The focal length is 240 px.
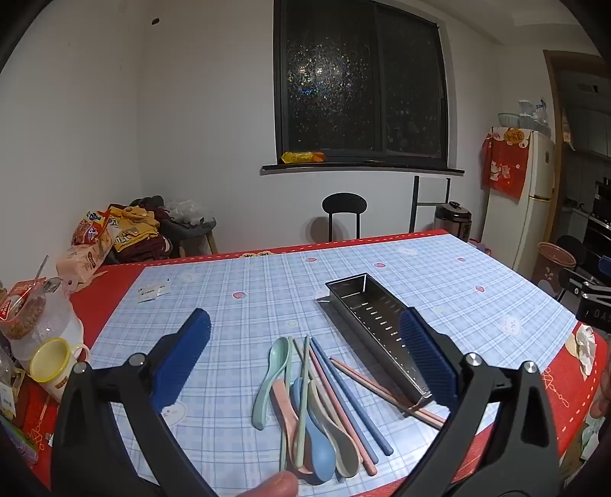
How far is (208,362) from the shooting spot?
309mm

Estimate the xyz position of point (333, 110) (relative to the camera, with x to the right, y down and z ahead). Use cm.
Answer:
(17.9, -87.1, 134.0)

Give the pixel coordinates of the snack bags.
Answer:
(93, 237)

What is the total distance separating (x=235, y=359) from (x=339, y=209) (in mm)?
1073

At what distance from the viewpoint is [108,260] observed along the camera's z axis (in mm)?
639

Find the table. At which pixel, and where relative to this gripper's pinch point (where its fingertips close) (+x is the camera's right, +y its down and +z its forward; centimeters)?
(267, 283), offset (-8.6, 5.1, 39.5)

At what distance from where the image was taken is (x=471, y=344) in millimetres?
304

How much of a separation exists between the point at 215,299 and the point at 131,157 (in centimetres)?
110.5

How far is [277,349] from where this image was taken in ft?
1.12

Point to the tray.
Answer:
(375,329)

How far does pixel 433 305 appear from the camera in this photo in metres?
0.42

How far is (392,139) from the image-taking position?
1505 mm

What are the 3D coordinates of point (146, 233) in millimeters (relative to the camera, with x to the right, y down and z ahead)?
(-627, -49, 775)

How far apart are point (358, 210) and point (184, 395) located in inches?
46.76

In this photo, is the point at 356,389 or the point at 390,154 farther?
the point at 390,154

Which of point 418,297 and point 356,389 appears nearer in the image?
point 356,389

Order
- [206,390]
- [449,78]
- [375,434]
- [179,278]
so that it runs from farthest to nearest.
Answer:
[449,78]
[179,278]
[206,390]
[375,434]

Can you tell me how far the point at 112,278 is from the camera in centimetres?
52.2

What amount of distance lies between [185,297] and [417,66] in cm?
207.2

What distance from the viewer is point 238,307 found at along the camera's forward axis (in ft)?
1.45
